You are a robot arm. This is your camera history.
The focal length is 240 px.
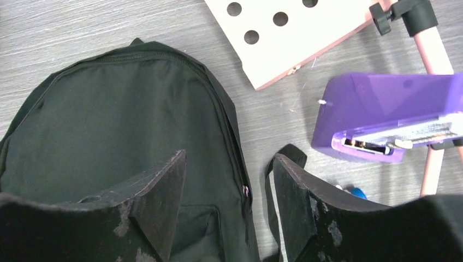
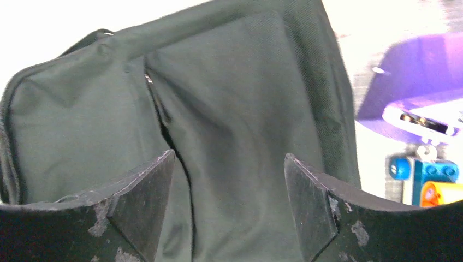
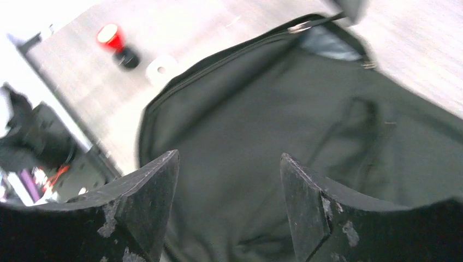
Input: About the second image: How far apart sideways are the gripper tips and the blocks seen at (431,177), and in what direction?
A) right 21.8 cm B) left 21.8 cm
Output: A)
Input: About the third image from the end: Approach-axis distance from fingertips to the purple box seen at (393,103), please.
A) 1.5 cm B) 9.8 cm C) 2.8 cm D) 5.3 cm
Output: D)
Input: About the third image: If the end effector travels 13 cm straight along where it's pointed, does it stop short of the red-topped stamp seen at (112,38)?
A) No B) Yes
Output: B)
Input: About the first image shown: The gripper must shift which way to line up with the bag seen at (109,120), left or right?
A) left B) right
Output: A)
